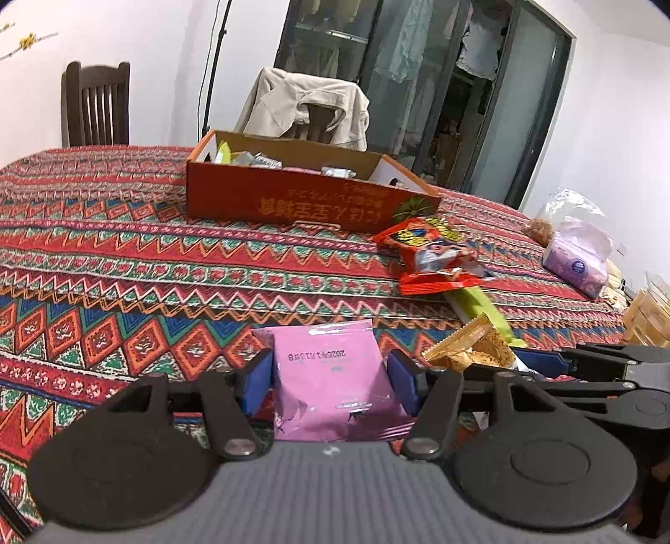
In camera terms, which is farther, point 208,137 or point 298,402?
point 208,137

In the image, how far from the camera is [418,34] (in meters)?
1.902

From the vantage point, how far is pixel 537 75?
1766 millimetres

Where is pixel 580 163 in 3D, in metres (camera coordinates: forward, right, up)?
(1.907, 2.124, 0.990)

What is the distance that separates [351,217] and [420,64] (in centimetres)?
249.6

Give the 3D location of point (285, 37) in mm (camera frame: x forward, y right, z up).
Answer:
(1454, -282, 1454)

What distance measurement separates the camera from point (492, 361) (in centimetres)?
18.3

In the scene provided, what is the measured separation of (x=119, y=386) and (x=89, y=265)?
14.3 centimetres

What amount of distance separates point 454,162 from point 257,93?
313.1 centimetres

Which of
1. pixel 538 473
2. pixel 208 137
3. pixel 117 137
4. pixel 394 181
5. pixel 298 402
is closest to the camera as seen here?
pixel 538 473

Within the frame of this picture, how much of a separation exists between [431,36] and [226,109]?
179.1cm

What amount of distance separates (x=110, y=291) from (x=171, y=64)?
68.49 inches

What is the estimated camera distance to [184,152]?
0.548 m

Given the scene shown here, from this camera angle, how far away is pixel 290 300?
0.845 ft

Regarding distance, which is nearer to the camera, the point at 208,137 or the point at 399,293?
the point at 399,293

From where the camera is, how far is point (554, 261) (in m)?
0.470

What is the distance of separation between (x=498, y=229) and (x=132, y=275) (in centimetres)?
65.7

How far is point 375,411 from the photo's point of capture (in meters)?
0.125

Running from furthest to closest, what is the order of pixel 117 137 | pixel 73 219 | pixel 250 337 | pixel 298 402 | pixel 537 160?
pixel 537 160
pixel 117 137
pixel 73 219
pixel 250 337
pixel 298 402

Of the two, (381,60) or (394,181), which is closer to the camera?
(394,181)

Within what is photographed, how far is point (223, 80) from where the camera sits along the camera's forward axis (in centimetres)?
144.3

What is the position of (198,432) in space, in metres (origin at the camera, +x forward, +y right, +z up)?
(0.144, -0.073, -0.083)

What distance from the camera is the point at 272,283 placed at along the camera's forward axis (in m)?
0.269
